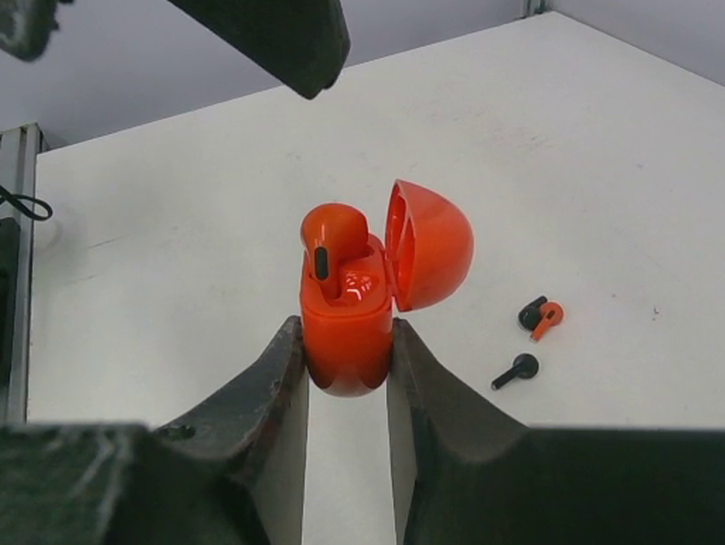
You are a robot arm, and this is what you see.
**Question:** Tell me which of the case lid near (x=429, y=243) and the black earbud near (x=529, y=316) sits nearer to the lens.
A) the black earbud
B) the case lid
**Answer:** B

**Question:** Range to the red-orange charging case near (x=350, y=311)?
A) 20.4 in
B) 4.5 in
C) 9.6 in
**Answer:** B

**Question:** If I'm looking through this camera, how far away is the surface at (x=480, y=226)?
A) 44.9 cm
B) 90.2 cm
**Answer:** A

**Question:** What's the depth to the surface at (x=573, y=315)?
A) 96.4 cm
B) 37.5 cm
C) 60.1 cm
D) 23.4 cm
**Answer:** B

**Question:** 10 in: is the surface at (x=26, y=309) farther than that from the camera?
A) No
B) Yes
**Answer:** B

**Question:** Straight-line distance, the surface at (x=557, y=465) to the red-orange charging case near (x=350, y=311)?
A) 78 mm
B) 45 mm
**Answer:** A

